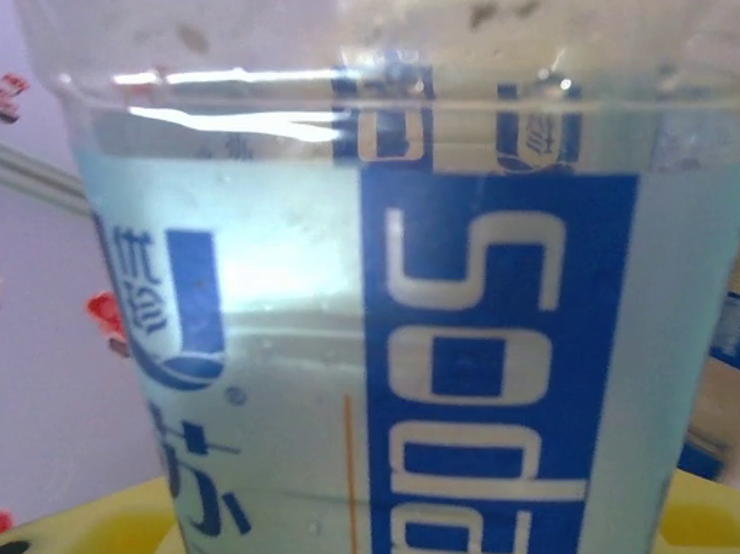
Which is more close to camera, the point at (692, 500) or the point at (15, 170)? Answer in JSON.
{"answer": "point at (692, 500)"}
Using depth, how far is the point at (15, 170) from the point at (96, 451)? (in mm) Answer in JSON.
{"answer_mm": 331}
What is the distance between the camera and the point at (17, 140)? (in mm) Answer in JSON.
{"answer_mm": 589}
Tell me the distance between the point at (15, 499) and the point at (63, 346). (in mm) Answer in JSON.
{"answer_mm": 163}
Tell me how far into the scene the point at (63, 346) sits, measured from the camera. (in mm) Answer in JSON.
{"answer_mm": 657}
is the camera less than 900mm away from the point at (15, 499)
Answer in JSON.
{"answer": true}
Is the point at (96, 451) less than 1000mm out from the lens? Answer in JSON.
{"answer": true}
